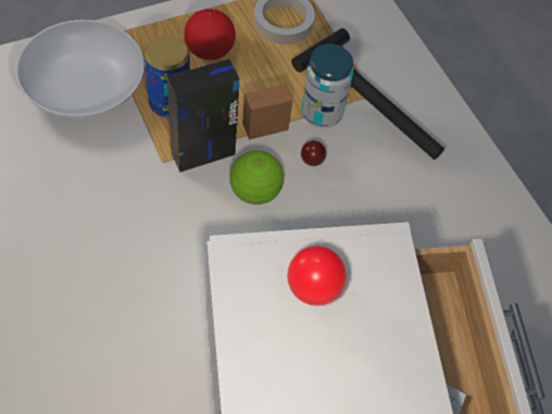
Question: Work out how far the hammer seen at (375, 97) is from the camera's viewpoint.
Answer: about 1.31 m

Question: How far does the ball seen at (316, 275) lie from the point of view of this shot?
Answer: about 0.89 m

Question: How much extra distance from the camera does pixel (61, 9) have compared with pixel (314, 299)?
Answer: about 1.30 m

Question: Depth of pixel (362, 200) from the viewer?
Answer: about 1.24 m

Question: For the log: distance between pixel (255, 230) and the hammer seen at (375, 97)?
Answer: about 0.30 m

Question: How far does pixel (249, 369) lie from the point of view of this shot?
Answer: about 0.90 m

